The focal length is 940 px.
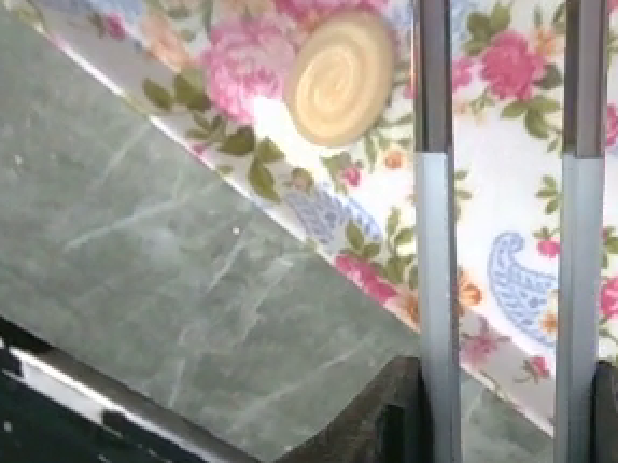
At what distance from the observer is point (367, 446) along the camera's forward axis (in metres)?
0.104

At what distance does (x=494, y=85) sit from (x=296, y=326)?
96 millimetres

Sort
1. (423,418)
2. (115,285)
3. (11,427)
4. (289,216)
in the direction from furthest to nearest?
(11,427), (115,285), (289,216), (423,418)

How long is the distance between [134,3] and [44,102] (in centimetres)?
4.0

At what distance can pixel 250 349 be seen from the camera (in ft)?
0.984

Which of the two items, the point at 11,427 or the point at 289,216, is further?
the point at 11,427

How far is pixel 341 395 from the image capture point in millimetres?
299

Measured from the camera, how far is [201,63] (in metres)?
0.272

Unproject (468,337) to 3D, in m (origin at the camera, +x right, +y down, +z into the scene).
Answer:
(0.046, 0.031, 0.272)

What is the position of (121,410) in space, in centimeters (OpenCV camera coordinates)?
(-5.6, 5.6, 31.5)

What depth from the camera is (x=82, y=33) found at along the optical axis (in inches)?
10.53

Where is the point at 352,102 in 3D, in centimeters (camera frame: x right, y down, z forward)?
(1.2, -3.4, 25.1)

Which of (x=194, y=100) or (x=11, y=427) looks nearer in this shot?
(x=194, y=100)

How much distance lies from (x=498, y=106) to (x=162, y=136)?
0.096 m

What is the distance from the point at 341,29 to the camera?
24.9cm

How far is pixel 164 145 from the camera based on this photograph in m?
0.285

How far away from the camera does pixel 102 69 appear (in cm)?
26.4

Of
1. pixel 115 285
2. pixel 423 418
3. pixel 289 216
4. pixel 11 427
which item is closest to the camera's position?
pixel 423 418

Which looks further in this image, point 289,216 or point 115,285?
point 115,285

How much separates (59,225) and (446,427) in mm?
189

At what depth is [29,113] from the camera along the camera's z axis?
0.290m

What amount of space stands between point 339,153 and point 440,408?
0.147 meters

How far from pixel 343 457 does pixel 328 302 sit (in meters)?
0.187
